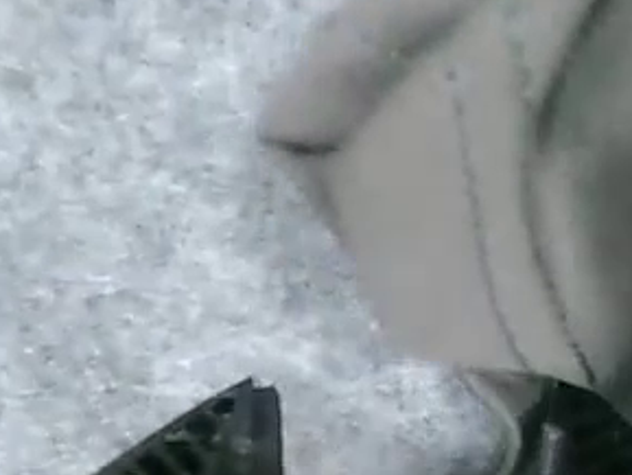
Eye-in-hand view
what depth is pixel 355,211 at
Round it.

Around 4 inches.

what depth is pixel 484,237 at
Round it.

Around 4 inches.

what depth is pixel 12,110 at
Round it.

Around 5 inches.

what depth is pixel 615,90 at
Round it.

Around 4 inches.

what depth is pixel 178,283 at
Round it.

Around 5 inches.

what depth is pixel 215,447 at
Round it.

Around 5 inches.

